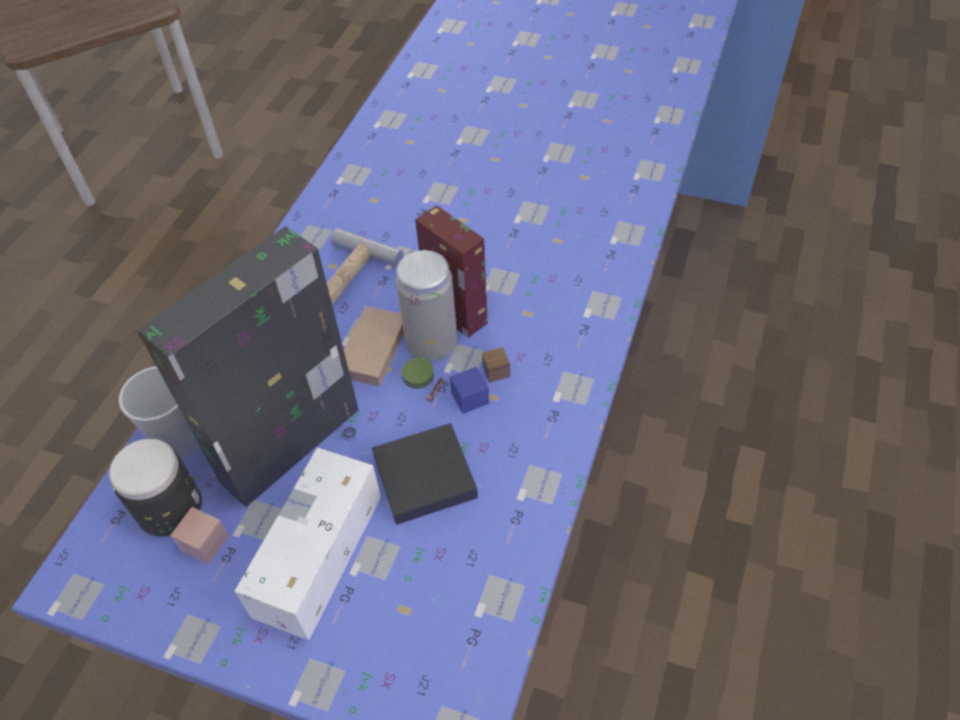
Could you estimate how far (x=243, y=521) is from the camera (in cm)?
102.5

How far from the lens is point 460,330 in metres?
1.187

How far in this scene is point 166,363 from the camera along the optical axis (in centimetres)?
82.7

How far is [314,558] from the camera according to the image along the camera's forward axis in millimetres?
912

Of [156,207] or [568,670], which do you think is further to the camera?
[156,207]

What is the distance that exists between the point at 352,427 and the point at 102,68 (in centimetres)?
229.6

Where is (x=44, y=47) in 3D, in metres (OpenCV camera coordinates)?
(-1.052, -0.755, 2.088)

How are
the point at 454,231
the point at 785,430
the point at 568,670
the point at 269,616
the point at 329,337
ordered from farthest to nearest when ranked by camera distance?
1. the point at 785,430
2. the point at 568,670
3. the point at 454,231
4. the point at 329,337
5. the point at 269,616

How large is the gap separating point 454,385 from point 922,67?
2.329 meters

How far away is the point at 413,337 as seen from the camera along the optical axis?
1.125m

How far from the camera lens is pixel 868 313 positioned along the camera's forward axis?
2090mm

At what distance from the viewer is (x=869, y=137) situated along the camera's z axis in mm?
2492

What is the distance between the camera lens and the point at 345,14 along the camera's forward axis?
9.792 feet

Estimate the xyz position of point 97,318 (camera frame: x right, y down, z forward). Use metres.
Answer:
(-0.957, -0.104, 2.162)

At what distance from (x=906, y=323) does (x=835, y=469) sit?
0.478 metres

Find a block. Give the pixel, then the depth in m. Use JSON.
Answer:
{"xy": [200, 535], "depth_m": 0.972}

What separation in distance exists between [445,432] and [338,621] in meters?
0.255

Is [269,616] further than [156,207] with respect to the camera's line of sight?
No
